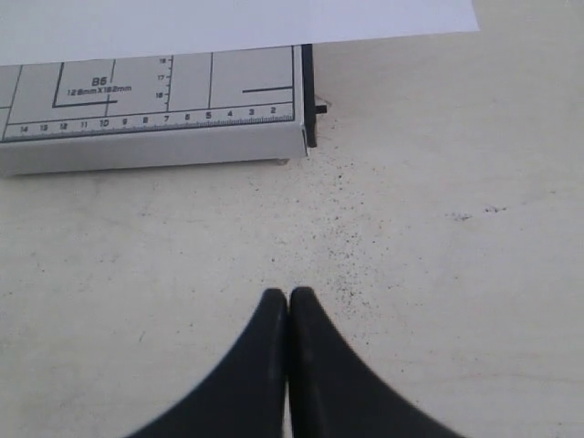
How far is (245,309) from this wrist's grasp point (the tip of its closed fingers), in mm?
95

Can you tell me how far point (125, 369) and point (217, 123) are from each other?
0.120 meters

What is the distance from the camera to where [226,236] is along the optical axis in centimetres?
22.6

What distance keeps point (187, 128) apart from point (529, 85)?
0.176m

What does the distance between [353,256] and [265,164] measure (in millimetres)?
67

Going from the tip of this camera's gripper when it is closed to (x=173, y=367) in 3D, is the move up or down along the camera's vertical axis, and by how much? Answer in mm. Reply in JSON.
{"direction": "down", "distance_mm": 44}

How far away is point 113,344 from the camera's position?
0.697 ft

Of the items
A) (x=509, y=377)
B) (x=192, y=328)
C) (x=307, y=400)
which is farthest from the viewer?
(x=192, y=328)

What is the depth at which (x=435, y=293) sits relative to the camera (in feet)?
0.665

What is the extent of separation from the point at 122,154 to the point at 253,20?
9.4 centimetres

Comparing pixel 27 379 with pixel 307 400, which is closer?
pixel 307 400

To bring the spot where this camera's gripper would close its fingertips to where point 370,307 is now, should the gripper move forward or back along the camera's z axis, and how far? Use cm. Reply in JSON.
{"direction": "forward", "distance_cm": 8.4}

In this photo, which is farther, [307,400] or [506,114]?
[506,114]

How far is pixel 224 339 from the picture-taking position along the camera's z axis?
0.207m

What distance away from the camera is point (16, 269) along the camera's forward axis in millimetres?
233

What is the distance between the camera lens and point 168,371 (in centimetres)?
20.5

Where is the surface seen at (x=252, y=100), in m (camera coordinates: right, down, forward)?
(-0.018, -0.046, 0.208)

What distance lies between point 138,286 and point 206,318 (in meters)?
0.039

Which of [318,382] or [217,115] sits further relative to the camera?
[217,115]

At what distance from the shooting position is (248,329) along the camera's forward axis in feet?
0.305

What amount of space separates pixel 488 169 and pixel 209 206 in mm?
141

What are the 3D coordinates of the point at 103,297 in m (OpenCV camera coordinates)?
(-0.091, 0.048, 0.222)

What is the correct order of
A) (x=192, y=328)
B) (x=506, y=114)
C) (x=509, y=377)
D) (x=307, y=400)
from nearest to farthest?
(x=307, y=400) → (x=509, y=377) → (x=192, y=328) → (x=506, y=114)

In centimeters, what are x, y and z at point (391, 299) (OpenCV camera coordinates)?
(4.6, 4.5, 20.4)

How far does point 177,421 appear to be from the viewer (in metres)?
0.062

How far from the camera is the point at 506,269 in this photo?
0.203 meters

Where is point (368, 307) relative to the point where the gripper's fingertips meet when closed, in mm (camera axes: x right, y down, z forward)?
(36, 16, 84)
